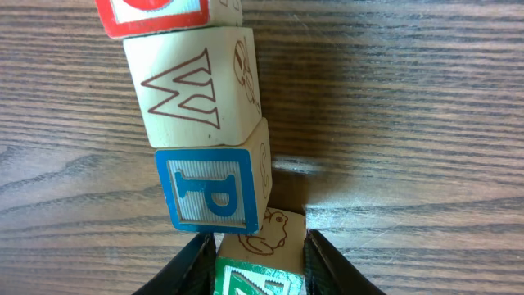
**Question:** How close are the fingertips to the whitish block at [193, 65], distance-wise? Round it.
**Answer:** 6 cm

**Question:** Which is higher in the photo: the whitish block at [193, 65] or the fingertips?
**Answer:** the whitish block at [193, 65]

